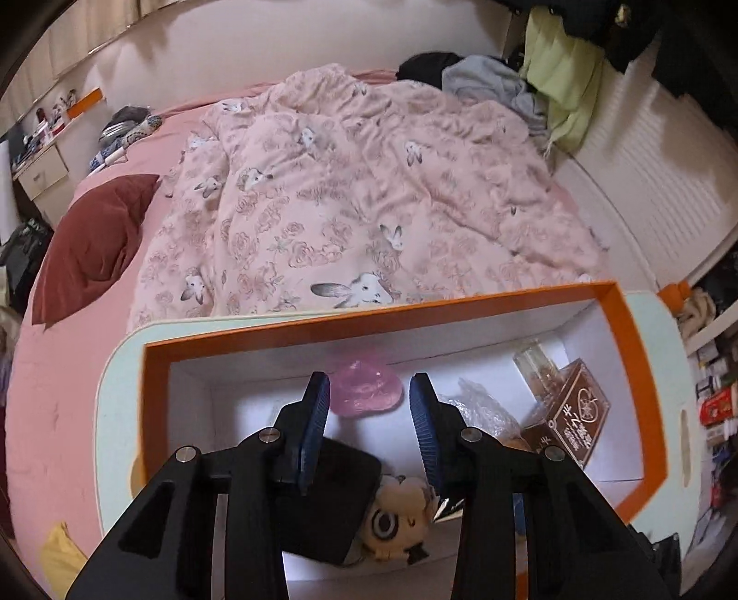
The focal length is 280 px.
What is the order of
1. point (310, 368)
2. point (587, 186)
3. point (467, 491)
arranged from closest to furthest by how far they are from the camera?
point (467, 491) → point (310, 368) → point (587, 186)

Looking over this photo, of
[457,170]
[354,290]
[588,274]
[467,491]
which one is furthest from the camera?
[457,170]

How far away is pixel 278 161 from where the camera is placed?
1.294 ft

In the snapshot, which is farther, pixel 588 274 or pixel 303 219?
pixel 588 274

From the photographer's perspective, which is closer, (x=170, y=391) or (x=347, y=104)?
(x=170, y=391)

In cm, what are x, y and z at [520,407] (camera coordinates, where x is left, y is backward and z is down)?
(-9.3, -14.7, 5.9)

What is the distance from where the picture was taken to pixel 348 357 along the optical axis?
0.435ft

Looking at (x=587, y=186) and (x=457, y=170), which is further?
(x=587, y=186)

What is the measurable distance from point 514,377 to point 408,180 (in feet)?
1.64

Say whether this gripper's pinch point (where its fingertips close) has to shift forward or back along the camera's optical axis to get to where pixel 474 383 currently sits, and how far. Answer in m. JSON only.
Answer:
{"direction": "forward", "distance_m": 0.022}

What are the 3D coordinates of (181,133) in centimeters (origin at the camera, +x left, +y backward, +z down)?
(68.6, -73.1, -65.0)

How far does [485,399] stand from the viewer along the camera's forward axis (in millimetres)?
147

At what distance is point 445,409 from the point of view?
92 mm

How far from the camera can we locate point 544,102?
0.64 metres

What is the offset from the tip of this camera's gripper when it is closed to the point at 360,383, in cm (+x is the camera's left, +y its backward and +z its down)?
(0.3, -1.1, 0.3)

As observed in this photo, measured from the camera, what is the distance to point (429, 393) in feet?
0.33

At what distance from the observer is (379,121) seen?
25.98 inches

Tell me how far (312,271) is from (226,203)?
224mm

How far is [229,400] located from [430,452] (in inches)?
4.48

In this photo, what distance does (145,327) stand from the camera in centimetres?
16.2

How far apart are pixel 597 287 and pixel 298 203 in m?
0.33

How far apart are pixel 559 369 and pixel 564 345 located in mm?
23

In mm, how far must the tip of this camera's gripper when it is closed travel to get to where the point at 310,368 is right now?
29

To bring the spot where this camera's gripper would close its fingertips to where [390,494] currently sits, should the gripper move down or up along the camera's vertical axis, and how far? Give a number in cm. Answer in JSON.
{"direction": "down", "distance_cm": 4.6}

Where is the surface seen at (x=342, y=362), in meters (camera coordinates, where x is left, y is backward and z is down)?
(0.012, -0.135, 0.025)

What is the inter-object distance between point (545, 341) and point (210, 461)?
197 millimetres

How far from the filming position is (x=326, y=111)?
0.67 metres
